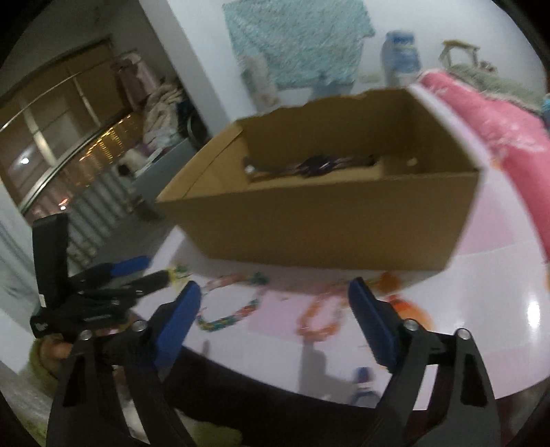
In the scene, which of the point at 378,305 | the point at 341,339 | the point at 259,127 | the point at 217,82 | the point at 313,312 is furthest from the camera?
the point at 217,82

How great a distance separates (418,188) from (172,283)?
0.312 meters

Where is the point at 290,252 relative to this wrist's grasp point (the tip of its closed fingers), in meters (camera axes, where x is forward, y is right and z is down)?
(0.072, 0.016, -0.012)

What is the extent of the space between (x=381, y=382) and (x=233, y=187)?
33.2 centimetres

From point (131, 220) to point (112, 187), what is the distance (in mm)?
572

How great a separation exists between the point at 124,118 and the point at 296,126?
269.1 centimetres

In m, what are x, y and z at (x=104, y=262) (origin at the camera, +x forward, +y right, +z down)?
(1.526, -1.601, 0.331)

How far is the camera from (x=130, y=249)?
1.443m

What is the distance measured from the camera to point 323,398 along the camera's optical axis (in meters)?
0.125

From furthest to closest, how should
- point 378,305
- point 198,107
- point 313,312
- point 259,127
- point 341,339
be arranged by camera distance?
point 198,107 > point 259,127 > point 313,312 > point 341,339 > point 378,305

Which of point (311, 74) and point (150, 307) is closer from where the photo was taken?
point (150, 307)

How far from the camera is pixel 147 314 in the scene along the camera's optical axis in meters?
0.255

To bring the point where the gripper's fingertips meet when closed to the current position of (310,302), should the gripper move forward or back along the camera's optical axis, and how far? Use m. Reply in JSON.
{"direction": "forward", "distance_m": 0.061}

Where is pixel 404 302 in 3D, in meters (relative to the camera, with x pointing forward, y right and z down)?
(0.152, 0.116, 0.066)

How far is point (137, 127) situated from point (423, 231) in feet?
9.526

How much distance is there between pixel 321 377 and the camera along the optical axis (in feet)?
0.457

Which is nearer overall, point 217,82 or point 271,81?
point 217,82

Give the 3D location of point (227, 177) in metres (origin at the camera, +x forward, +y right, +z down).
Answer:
(0.333, -0.074, -0.080)

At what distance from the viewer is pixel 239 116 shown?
5.707 ft

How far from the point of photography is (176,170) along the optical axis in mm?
1422

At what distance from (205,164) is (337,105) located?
0.213m

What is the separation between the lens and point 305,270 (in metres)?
0.217

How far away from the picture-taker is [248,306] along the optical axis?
213mm

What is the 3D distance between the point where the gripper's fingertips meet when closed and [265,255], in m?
0.093

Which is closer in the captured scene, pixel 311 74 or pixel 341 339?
pixel 341 339

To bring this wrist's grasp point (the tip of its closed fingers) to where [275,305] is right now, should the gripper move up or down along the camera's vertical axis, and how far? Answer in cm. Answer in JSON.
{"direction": "down", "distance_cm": 4.1}

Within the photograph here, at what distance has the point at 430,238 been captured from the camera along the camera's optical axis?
0.126 m
